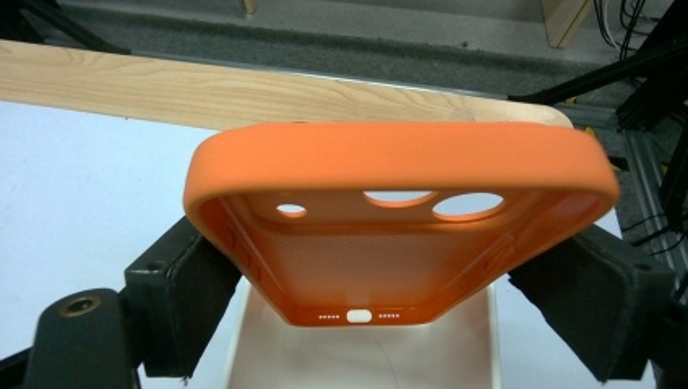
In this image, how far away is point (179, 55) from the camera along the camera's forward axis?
50.03 inches

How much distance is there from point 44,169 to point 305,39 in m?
1.166

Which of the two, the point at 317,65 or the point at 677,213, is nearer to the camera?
the point at 677,213

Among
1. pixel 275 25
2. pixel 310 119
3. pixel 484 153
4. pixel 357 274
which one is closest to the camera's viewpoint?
pixel 484 153

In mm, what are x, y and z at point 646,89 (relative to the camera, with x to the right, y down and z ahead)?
(872, -300, 1006)

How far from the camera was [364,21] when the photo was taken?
4.420ft

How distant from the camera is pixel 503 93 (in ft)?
3.871

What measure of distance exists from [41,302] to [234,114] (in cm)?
20.2

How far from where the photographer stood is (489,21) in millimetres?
1347

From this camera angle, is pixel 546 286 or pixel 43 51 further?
pixel 43 51

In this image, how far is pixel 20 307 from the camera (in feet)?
0.741

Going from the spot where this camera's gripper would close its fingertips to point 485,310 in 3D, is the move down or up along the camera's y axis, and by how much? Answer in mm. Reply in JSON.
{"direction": "down", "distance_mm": 38}

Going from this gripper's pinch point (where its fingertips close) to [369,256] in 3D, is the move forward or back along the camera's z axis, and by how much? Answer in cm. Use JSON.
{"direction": "back", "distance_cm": 2.1}

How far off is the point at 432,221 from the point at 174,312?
55mm

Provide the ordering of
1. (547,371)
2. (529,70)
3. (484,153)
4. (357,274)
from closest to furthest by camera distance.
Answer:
1. (484,153)
2. (357,274)
3. (547,371)
4. (529,70)

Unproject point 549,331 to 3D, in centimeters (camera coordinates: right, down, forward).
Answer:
(12.6, 8.4, 21.4)

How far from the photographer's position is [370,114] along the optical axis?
0.331 m

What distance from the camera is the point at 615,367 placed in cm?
6.6

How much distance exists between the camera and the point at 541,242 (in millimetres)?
71

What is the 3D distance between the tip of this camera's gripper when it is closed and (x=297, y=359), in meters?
0.136

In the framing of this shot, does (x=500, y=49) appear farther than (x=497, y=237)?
Yes

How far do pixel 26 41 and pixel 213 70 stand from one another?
1401 mm

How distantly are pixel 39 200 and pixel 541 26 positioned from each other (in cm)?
158.2

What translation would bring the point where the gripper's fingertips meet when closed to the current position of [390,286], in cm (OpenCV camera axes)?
(0.8, 2.7, 1.7)

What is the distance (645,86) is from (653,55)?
0.494 ft

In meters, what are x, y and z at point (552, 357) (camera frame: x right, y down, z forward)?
(0.124, 0.097, 0.208)

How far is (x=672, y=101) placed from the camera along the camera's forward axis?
0.987 meters
